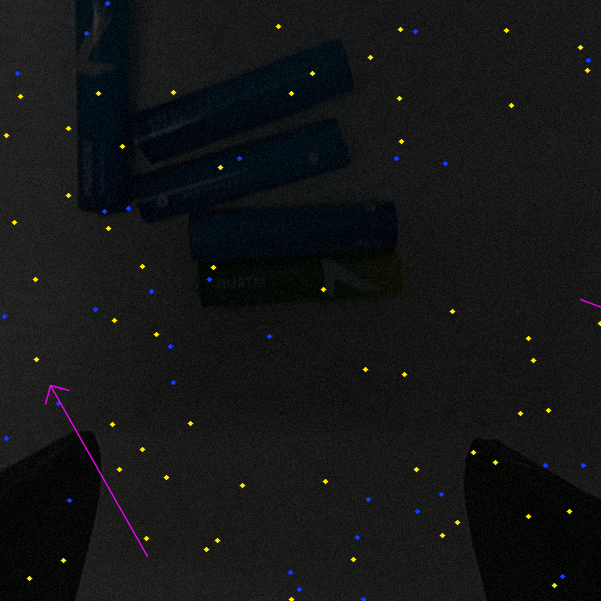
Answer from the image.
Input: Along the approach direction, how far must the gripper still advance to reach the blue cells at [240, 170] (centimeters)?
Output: 3.5
